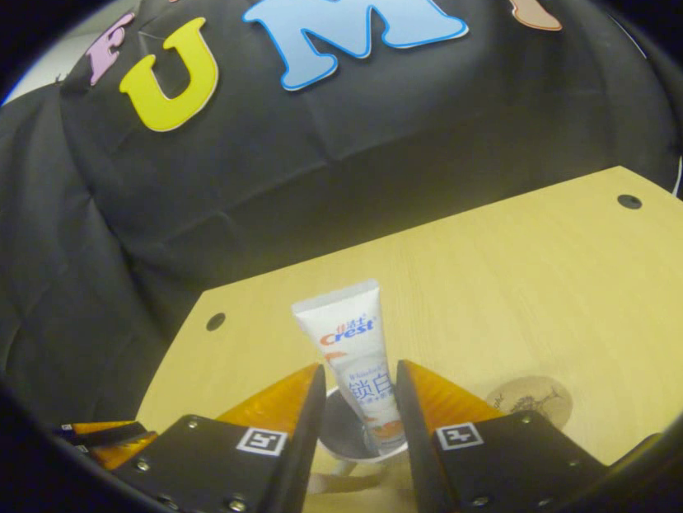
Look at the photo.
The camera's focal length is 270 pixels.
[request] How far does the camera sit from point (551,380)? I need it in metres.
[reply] Approximately 0.157m.
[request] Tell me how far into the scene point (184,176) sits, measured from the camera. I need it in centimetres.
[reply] Approximately 47.4cm.
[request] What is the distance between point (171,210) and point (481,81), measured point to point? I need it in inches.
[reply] Approximately 28.0in.
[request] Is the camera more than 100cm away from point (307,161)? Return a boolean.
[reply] False
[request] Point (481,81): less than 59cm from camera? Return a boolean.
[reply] True
